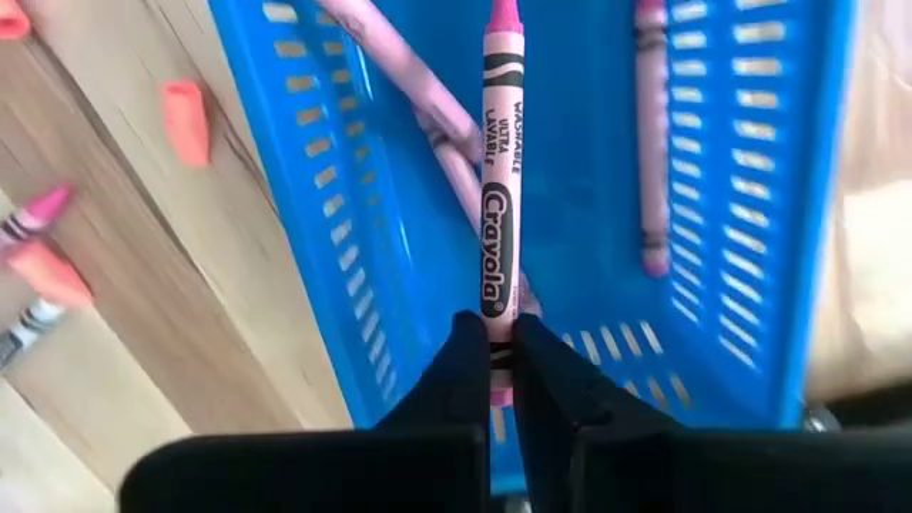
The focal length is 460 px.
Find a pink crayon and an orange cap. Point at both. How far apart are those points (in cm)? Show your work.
Pink crayon: pixel (647, 61), depth ≈ 13.4 cm
Orange cap: pixel (185, 111), depth ≈ 13.9 cm
Offset in the image plane ≈ 13.9 cm
Depth offset = 13.9 - 13.4 = 0.5 cm
Straight-line distance = √(offset in the image plane² + depth offset²) = √(13.9² + 0.5²) = 13.9 cm
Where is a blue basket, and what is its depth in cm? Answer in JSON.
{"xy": [694, 337], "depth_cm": 14.9}
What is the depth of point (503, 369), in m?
0.076
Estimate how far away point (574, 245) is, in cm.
15.9
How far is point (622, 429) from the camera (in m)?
0.058
